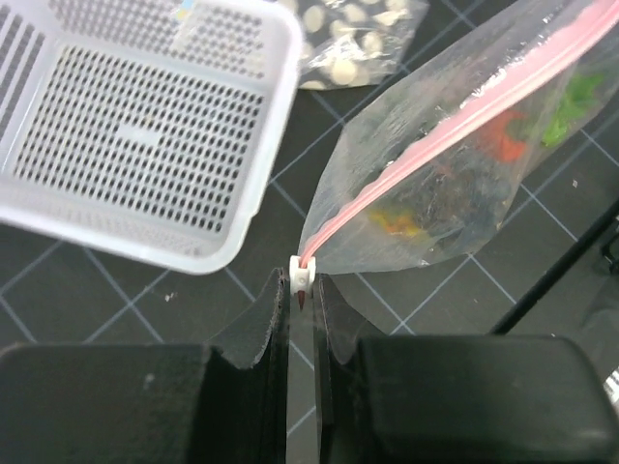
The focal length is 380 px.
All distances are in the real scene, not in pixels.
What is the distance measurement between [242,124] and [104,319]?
0.880 ft

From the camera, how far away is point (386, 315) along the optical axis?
1.364 feet

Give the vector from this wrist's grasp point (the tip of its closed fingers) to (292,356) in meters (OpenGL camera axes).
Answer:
(-0.016, -0.113, -0.258)

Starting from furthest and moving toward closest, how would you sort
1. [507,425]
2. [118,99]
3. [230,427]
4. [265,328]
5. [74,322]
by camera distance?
1. [118,99]
2. [74,322]
3. [265,328]
4. [230,427]
5. [507,425]

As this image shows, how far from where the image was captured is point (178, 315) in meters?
0.413

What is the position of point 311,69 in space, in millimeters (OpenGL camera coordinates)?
(2, 193, -443)

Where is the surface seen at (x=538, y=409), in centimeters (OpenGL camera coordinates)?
(1.9, -1.4, -3.1)

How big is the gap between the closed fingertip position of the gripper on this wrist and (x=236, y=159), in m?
0.314

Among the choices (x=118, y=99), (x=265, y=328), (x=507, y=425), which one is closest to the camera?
(x=507, y=425)

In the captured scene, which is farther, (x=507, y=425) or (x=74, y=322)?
(x=74, y=322)

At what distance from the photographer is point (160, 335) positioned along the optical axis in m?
0.410

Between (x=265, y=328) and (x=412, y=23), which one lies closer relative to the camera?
(x=265, y=328)

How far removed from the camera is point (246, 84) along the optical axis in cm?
44.7

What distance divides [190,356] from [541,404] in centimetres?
3.1

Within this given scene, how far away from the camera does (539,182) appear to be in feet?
1.446

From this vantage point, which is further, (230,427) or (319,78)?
(319,78)

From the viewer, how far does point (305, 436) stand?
1.297 feet

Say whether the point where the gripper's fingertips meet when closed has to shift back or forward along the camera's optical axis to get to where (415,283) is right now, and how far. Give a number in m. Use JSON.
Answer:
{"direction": "forward", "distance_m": 0.272}

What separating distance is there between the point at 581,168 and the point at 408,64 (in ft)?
0.787

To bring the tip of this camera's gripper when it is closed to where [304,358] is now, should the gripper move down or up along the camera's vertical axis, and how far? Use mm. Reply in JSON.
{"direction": "down", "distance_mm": 115}

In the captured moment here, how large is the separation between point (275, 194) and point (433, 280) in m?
0.203

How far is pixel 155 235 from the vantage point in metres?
0.375

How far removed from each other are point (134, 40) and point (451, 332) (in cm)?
48.7

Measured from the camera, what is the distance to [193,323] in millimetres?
412

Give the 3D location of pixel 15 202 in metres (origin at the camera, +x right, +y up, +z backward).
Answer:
(-0.270, 0.029, -0.344)

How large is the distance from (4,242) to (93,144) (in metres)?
0.147

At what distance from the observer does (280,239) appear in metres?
0.427
